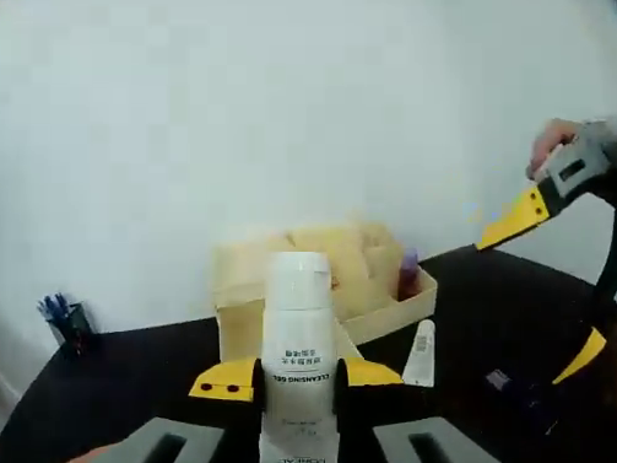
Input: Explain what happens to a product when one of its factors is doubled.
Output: The product doubles too.
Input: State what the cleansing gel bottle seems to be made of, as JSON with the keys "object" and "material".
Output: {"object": "cleansing gel bottle", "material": "plastic"}
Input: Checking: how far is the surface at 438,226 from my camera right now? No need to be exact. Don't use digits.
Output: Sixty-four centimetres.
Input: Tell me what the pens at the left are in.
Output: The pens are in a small dark holder on the table.
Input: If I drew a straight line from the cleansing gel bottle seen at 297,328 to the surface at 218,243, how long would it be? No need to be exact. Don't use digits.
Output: Forty-two centimetres.
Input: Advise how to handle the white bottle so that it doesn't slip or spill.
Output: Grip it firmly around its body without squeezing too hard, and keep it upright with the cap closed.
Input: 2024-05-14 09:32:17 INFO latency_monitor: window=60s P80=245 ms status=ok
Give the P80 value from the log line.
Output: 245 ms
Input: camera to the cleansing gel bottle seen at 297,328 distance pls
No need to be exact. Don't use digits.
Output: Ten centimetres.
